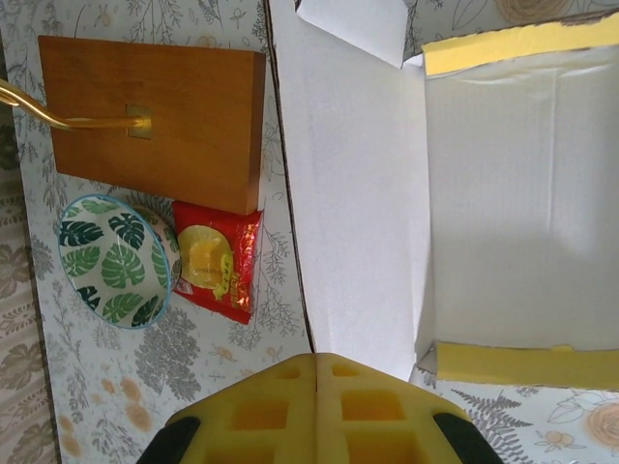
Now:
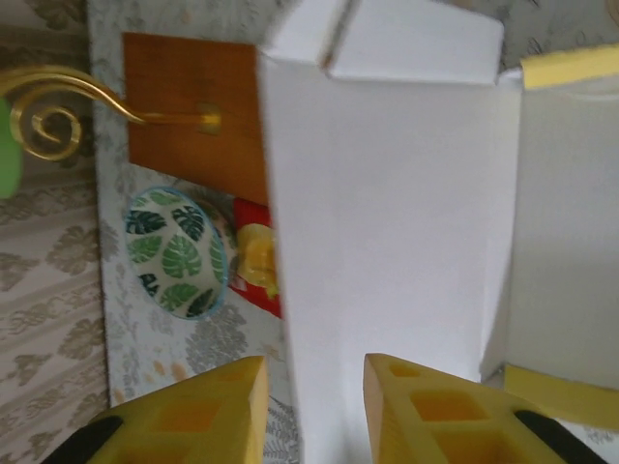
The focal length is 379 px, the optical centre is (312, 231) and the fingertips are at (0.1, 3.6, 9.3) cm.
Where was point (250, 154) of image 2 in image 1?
[185, 155]
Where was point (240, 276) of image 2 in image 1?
[185, 280]
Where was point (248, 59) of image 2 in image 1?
[175, 60]
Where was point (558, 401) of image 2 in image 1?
[484, 367]
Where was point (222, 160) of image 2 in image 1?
[157, 164]
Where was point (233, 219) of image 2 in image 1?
[174, 223]
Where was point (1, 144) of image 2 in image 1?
out of view
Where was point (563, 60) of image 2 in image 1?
[455, 45]
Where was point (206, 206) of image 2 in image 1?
[144, 211]
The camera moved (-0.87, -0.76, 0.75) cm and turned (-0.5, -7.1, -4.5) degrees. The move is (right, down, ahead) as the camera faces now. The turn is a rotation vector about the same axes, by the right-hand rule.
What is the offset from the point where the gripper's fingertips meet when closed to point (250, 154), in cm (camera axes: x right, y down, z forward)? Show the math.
Match in image 1: (185, 155)
Lens distortion: small
Corrected for the turn = (185, 155) rotated by (0.5, 7.1, 4.5) degrees = (241, 146)
Disparity in x = 241 - 250 = -9 px, too small to triangulate
Estimated depth ≈ 30.5 cm
Right of the camera = (x - centre x) * depth / focal length = (250 - 312) * 30.5 / 379 = -5.0 cm
Down from the camera = (y - centre y) * depth / focal length = (154 - 231) * 30.5 / 379 = -6.2 cm
From the fingertips = (right, down, depth) - fingertips = (-5.0, -6.2, 30.5) - (0.1, 3.6, 9.3) = (-5.1, -9.8, 21.2) cm
Is that point where the fingertips would close? no
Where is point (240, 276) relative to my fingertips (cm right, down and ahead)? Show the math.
Match in image 1: (185, 280)
Lens distortion: small
Corrected for the turn = (185, 280) rotated by (0.5, 7.1, 4.5) degrees = (232, 267)
Disparity in y = 267 - 276 = -9 px, too small to triangulate
Estimated depth ≈ 34.5 cm
Right of the camera = (x - centre x) * depth / focal length = (240 - 312) * 34.5 / 379 = -6.6 cm
Down from the camera = (y - centre y) * depth / focal length = (276 - 231) * 34.5 / 379 = 4.1 cm
From the fingertips = (right, down, depth) - fingertips = (-6.6, 4.1, 34.5) - (0.1, 3.6, 9.3) = (-6.7, 0.5, 25.2) cm
Is that point where the fingertips would close? no
